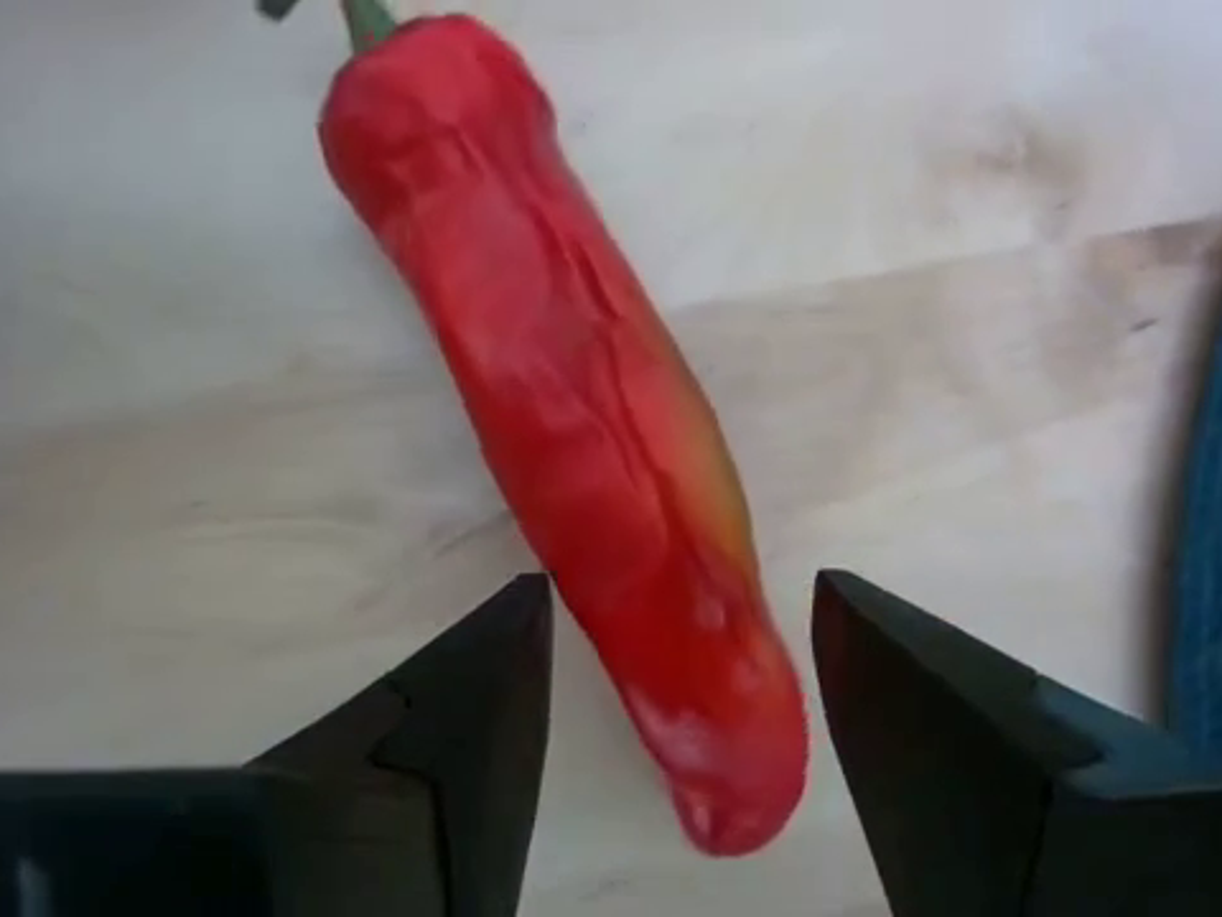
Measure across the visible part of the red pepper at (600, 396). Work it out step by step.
Real size: about 2.9 cm
Edge pixels: (485, 459), (680, 354)
Apparent size = sqrt((680 - 485)^2 + (459 - 354)^2) = 221 px
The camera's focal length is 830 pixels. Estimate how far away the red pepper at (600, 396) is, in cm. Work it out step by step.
Distance from the camera = focal length * real size / apparent size = 830 * 2.9 / 221 = 10.9 cm
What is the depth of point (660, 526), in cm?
10.1
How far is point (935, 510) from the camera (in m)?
0.142
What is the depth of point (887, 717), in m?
0.083
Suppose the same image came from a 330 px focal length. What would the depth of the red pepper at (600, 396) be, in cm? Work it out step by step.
Distance from the camera = focal length * real size / apparent size = 330 * 2.9 / 221 = 4.3 cm
